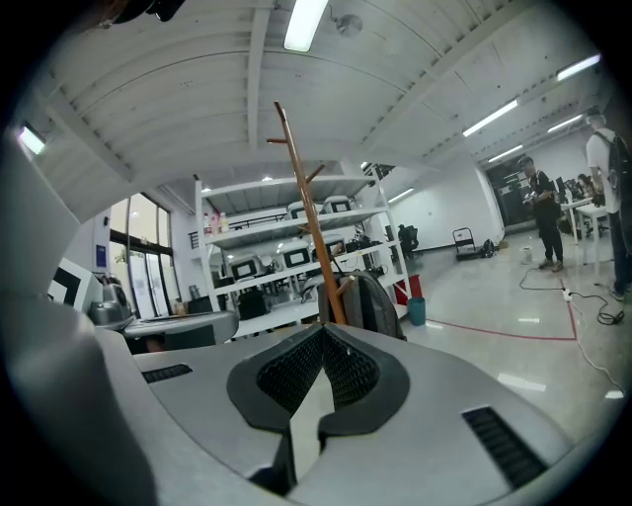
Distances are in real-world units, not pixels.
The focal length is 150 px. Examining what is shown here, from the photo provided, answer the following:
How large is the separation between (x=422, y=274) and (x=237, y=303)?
12.234 ft

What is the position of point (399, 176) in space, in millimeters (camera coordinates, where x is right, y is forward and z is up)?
(2541, 4354, 2525)

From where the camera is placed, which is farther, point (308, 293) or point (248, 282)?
point (308, 293)

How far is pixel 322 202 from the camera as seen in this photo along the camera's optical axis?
6.866 feet

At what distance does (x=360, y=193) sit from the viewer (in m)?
2.122

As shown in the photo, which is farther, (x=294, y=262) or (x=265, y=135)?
(x=265, y=135)

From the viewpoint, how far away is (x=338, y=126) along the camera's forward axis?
186.7 cm

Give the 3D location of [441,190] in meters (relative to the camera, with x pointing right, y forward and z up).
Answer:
(3.576, 3.607, 1.864)

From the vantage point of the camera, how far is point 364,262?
425.6cm

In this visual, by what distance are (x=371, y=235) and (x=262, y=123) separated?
84.47 inches

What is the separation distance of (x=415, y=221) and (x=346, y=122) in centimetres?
422.8

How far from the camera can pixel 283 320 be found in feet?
3.764

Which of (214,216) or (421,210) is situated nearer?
(214,216)

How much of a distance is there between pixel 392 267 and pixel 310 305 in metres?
1.340

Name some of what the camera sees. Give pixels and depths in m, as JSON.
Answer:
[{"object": "backpack", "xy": [373, 302], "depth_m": 0.401}, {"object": "pole", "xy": [313, 228], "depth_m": 0.461}]

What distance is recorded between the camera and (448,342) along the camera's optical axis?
99.9 cm

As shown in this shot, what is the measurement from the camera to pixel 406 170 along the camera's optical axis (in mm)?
4079

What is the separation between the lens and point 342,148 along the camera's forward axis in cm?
224.4
